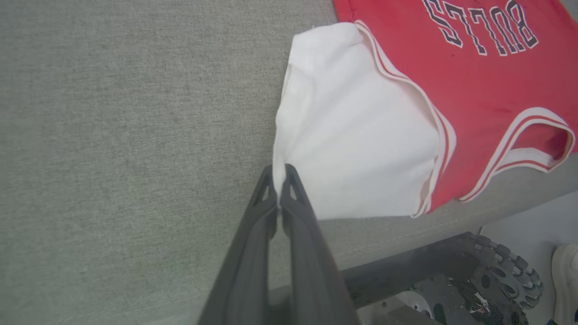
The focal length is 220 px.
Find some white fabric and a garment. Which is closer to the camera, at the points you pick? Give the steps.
White fabric: pixel (356, 138), depth: about 16.6 cm
Garment: pixel (484, 52), depth: about 22.0 cm
Depths: 16.6 < 22.0
Answer: white fabric
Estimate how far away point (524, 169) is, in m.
0.23
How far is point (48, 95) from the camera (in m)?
0.14
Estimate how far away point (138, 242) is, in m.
0.14
